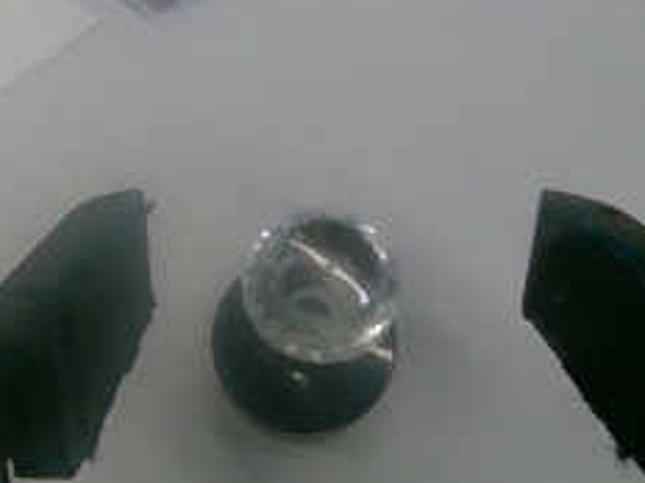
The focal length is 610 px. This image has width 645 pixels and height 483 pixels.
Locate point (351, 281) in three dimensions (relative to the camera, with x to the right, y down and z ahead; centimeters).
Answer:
(0.7, 0.9, 14.3)

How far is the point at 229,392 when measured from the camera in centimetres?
16.9

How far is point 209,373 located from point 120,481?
0.128 feet

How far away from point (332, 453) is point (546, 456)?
66 mm

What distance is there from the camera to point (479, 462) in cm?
18.8

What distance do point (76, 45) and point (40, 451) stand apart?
0.200m

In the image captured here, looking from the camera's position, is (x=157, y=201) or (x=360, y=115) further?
(x=360, y=115)

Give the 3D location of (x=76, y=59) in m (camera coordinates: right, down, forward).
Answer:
(-0.097, -0.072, 0.229)

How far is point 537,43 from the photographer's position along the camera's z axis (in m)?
0.261

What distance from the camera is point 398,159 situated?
0.228 m

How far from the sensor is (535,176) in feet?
0.764

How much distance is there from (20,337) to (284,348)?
68 mm

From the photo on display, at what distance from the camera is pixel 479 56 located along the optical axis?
254 millimetres

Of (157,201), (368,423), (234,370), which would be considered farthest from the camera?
(157,201)

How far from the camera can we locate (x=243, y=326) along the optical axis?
0.557ft

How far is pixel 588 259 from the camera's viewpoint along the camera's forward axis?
8.8 centimetres

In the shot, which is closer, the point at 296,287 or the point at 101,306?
the point at 101,306
